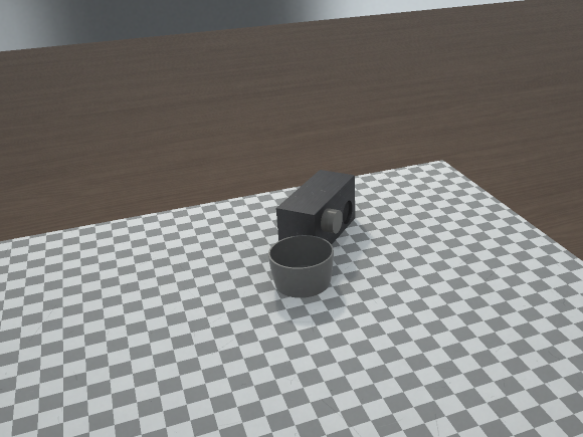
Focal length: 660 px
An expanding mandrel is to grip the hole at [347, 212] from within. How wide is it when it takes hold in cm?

3 centimetres

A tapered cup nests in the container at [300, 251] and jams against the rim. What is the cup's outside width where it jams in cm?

7 centimetres

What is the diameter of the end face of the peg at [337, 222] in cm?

3 centimetres

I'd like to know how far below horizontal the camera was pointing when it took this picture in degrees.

28 degrees

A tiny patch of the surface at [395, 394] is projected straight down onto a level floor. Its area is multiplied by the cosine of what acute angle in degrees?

0 degrees

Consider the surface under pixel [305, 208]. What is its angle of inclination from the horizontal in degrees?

2 degrees

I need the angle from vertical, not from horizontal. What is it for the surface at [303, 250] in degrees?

6 degrees

